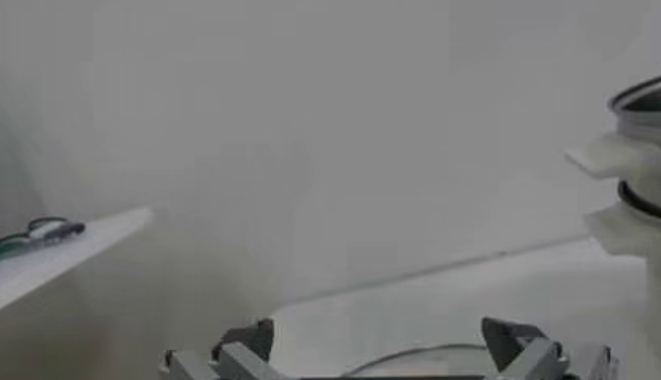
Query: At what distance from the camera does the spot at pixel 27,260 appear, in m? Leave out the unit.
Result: 0.539
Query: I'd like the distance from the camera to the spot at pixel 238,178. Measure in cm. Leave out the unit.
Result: 76.7
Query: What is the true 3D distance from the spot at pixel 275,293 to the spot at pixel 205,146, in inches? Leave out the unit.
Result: 9.6
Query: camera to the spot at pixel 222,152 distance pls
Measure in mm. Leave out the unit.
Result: 763
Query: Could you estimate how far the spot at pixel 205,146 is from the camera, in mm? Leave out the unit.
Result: 765
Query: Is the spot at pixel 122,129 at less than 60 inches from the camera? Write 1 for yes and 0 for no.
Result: 1
